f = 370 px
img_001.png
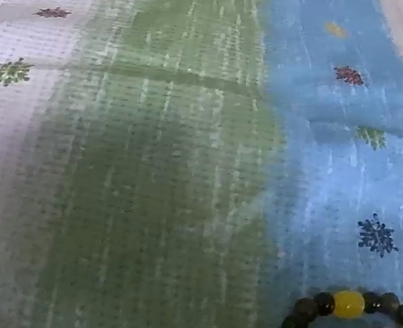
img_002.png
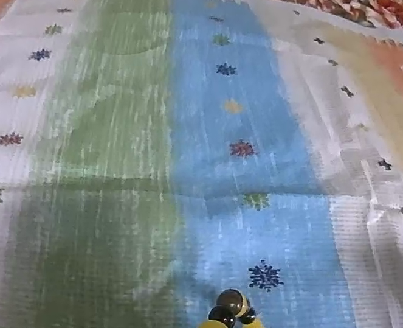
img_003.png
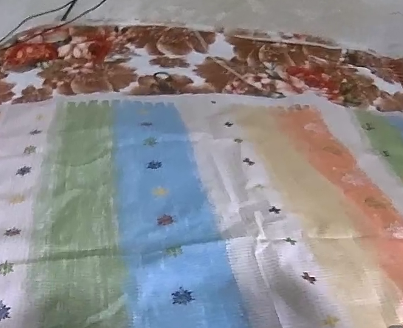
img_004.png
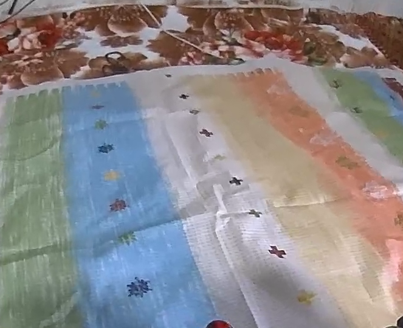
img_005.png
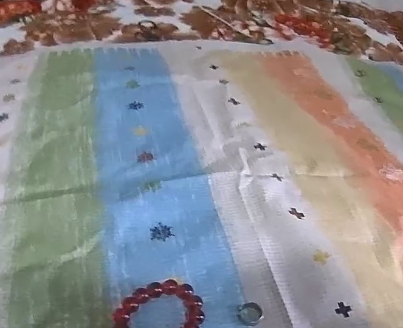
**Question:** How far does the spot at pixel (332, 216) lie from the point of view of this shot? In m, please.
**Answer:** About 0.389 meters from the camera.

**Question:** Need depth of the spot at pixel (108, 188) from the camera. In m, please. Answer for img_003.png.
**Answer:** About 0.488 meters from the camera.

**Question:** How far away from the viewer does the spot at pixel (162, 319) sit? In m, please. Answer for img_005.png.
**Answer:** About 0.276 meters.

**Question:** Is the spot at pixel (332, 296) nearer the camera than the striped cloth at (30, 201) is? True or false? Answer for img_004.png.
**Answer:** True

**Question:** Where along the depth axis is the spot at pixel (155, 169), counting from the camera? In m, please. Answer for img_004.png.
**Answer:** About 0.468 meters from the camera.

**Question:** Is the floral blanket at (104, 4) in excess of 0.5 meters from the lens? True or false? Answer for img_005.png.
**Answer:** True

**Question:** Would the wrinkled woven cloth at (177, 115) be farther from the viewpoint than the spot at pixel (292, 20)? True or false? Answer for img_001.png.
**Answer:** False

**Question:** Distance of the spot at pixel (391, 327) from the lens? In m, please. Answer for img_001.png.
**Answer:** It's roughly 0.135 meters from the lens.

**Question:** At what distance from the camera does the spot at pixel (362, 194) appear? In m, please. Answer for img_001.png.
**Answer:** The depth is 0.174 meters.

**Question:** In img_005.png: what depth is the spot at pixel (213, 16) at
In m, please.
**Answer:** The spot at pixel (213, 16) sits about 0.828 meters away.

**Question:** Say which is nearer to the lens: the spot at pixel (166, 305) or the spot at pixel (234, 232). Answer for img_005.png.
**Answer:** The spot at pixel (166, 305) is in front.

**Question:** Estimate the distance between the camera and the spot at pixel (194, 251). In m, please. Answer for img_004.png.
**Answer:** It's roughly 0.361 meters from the lens.

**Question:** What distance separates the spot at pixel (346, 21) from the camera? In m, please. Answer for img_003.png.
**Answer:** It's roughly 1.021 meters from the lens.

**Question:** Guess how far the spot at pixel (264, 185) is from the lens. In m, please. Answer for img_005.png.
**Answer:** 0.411 meters from the camera.

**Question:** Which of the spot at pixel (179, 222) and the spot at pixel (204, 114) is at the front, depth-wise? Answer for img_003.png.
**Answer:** That would be the spot at pixel (179, 222).

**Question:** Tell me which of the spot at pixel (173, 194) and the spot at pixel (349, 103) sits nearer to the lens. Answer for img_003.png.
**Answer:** The spot at pixel (173, 194) is nearer.

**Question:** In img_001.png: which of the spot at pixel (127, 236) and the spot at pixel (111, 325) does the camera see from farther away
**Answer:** That would be the spot at pixel (127, 236).

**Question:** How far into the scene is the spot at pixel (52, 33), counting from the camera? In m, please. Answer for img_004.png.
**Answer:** 0.821 meters, roughly.

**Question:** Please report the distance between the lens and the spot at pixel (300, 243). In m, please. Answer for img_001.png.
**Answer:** Roughly 0.152 meters from the viewpoint.

